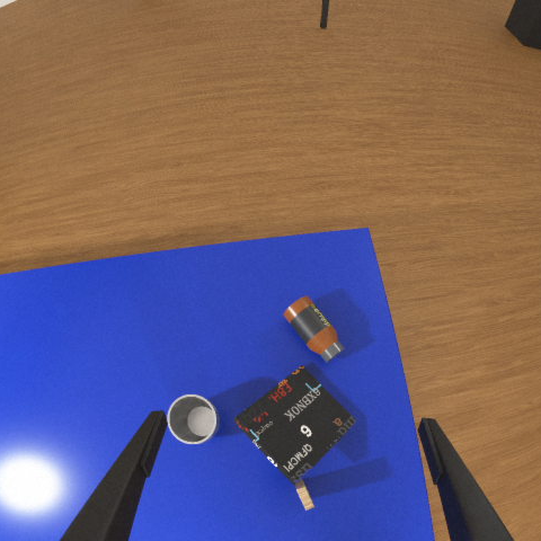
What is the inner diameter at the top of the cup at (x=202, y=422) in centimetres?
Approx. 5.4 cm
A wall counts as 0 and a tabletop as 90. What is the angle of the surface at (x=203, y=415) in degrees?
Approx. 90°
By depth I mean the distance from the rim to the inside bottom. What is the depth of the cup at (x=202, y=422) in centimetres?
Approx. 5.8 cm
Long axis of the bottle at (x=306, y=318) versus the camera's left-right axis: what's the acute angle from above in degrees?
Approx. 55°
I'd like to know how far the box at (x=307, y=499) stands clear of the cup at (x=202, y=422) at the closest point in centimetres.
Approx. 11.3 cm
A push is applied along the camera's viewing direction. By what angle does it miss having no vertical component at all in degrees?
Approx. 65°
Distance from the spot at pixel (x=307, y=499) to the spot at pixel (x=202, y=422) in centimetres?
Approx. 17.2 cm
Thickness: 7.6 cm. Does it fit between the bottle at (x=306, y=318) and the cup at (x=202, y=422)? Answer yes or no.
Yes
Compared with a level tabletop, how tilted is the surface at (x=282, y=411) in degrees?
Approx. 25°
